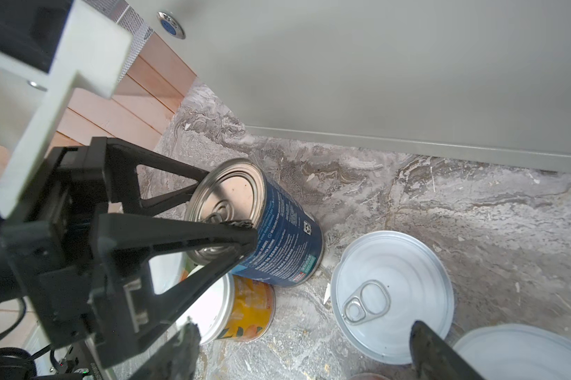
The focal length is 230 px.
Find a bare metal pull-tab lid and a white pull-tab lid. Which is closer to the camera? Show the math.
Bare metal pull-tab lid: at (243, 194), depth ≈ 17.9 cm
White pull-tab lid: at (391, 297), depth ≈ 14.9 cm
Comparison: 14.9 < 17.9
Answer: white pull-tab lid
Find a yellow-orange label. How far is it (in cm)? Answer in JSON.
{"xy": [247, 311], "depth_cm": 21.5}
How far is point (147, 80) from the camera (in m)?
0.597
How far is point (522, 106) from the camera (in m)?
0.150
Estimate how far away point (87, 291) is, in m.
0.106
